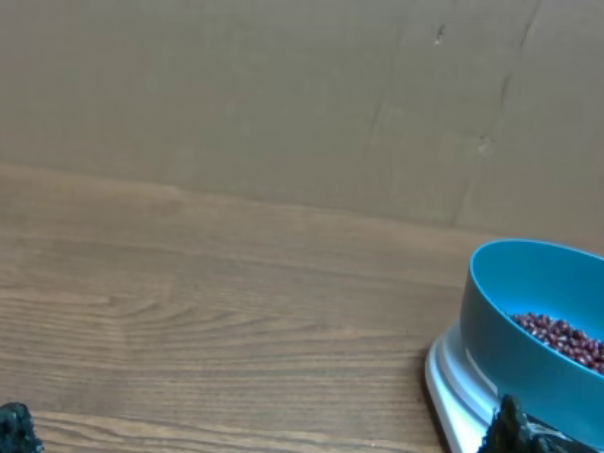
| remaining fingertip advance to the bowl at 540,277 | 26.4 centimetres. |
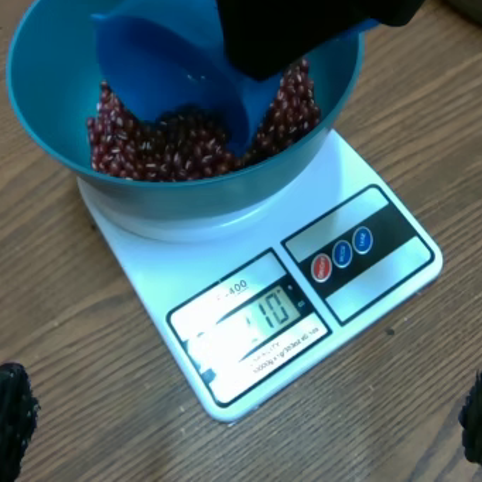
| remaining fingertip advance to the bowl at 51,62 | 18.3 centimetres. |
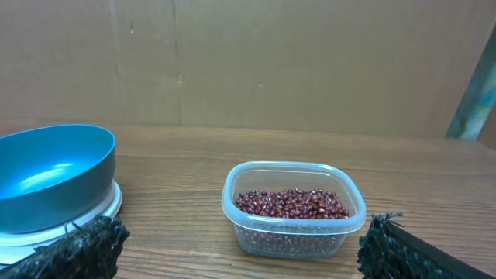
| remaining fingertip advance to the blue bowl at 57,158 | 24.7 centimetres. |
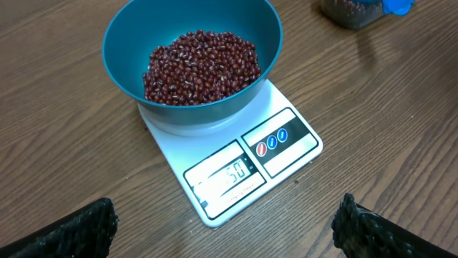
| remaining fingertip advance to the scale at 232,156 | 13.8 centimetres. |
